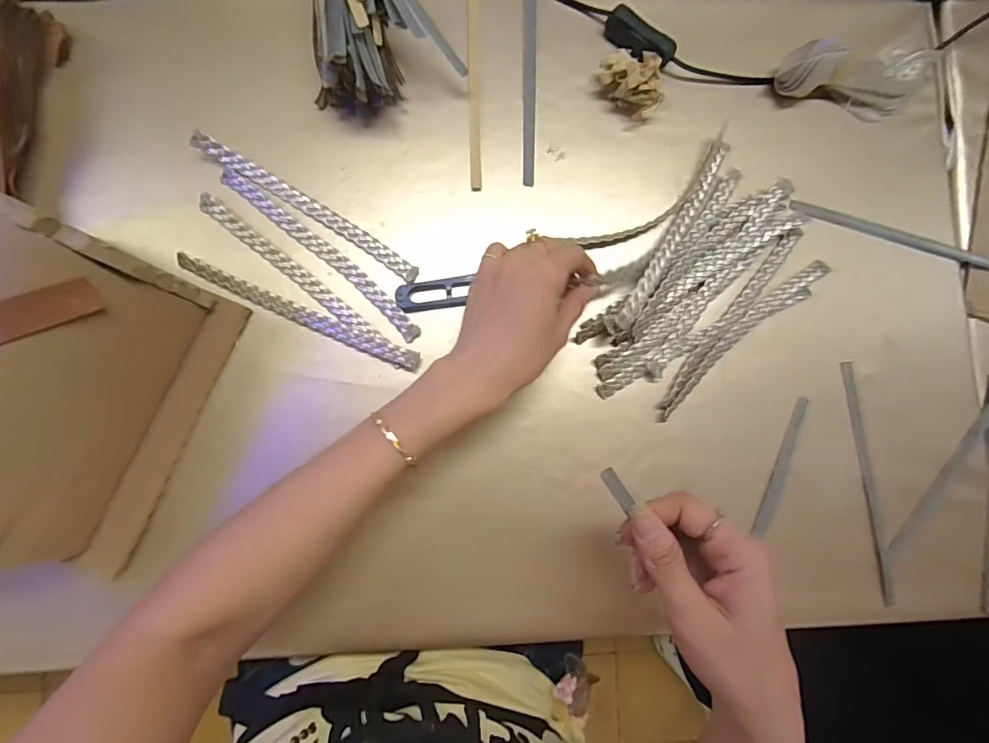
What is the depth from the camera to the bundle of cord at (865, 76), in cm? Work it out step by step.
Opposite edges: (775, 70), (921, 86)
True span parallel to the image plane ≈ 12.0 cm
Apparent span = √((921 - 775)² + (86 - 70)²) = 147 px
Focal length ≈ 480 px
Depth = focal length × true span / apparent span = 480 × 12.0 / 147 = 39.2 cm
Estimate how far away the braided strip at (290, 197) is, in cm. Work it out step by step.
Opposite edges: (191, 137), (418, 275)
True span parallel to the image plane ≈ 20.2 cm
Apparent span = √((418 - 191)² + (275 - 137)²) = 266 px
Depth = focal length × true span / apparent span = 480 × 20.2 / 266 = 36.5 cm
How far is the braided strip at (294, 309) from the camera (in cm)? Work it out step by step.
Opposite edges: (177, 262), (419, 365)
True span parallel to the image plane ≈ 19.5 cm
Apparent span = √((419 - 177)² + (365 - 262)²) = 263 px
Depth = focal length × true span / apparent span = 480 × 19.5 / 263 = 35.6 cm
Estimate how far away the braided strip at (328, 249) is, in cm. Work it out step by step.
Opposite edges: (226, 169), (419, 336)
True span parallel to the image plane ≈ 19.3 cm
Apparent span = √((419 - 226)² + (336 - 169)²) = 255 px
Depth = focal length × true span / apparent span = 480 × 19.3 / 255 = 36.3 cm
